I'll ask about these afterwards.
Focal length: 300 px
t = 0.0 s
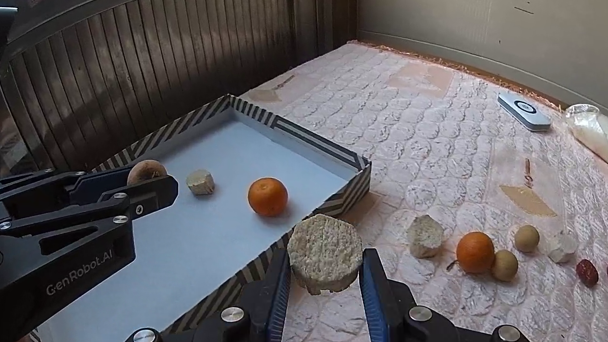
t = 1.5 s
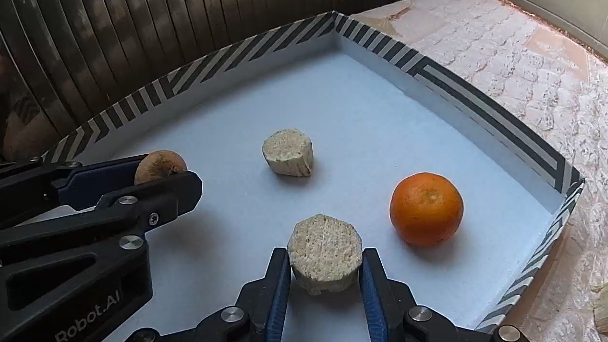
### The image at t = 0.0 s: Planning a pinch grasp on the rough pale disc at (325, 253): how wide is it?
Best guess: 2.9 cm.

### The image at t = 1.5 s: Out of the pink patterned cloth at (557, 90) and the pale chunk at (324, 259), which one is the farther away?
The pink patterned cloth sits farther back.

